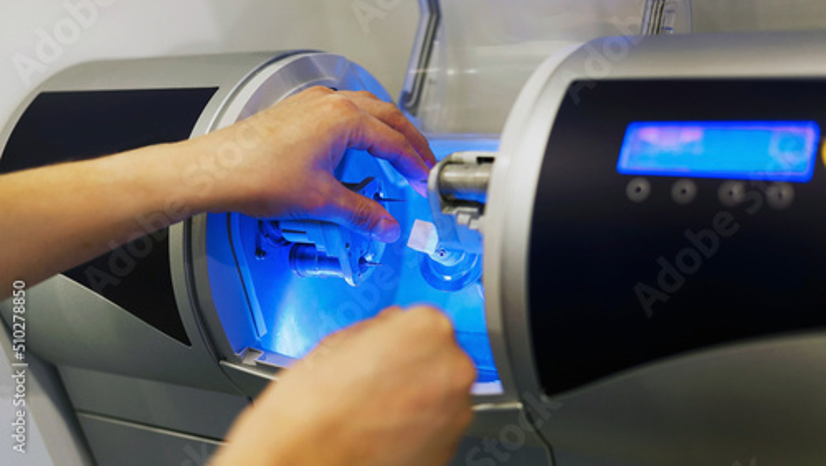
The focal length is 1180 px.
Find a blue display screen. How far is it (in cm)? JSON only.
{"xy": [722, 149], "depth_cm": 60.6}
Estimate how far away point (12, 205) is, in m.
0.72
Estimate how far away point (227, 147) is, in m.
0.71
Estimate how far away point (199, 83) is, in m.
0.80
